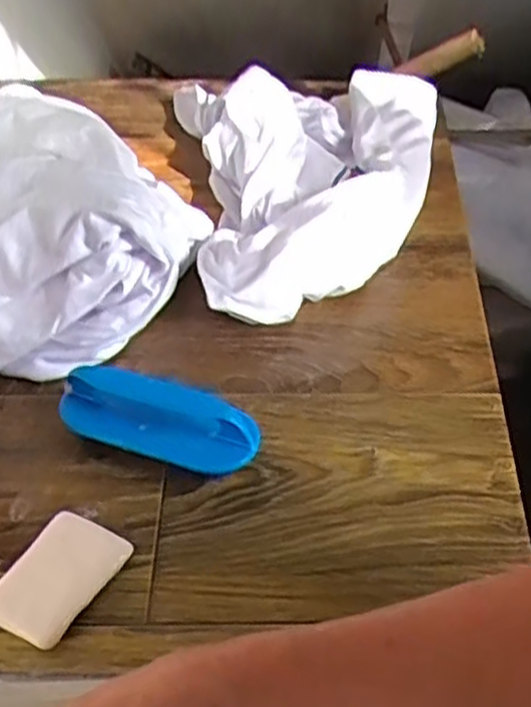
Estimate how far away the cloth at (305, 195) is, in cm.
66.5
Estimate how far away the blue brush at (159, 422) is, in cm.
48.6
